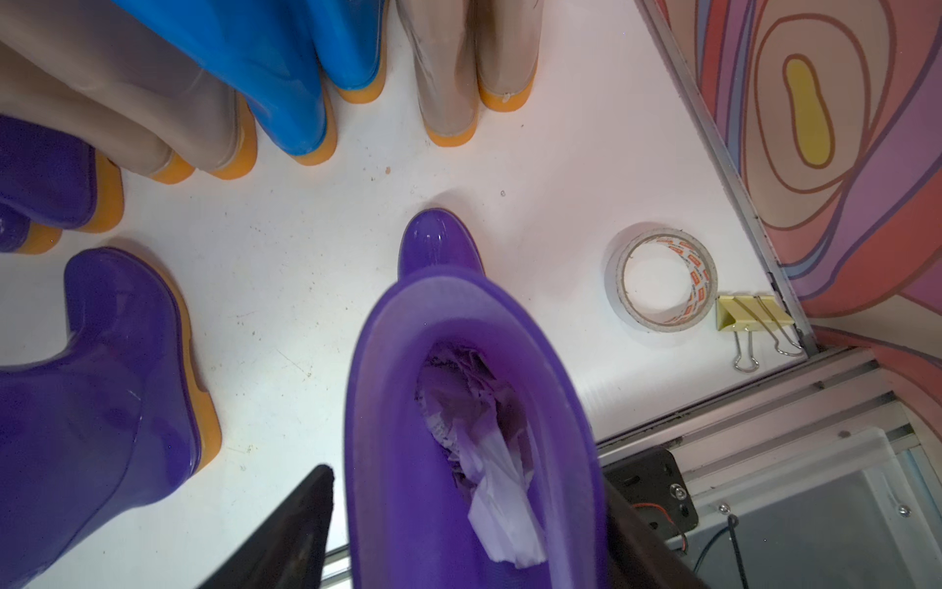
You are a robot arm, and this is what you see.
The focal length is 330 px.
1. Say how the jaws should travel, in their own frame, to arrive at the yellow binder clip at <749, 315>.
Right by 27.0 cm, down by 6.4 cm and forward by 20.3 cm.
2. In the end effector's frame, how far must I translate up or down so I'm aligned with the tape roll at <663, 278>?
Down by 4.6 cm.
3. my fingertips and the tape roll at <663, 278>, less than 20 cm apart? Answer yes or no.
No.
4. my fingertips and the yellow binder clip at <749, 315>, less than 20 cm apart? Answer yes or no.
No.
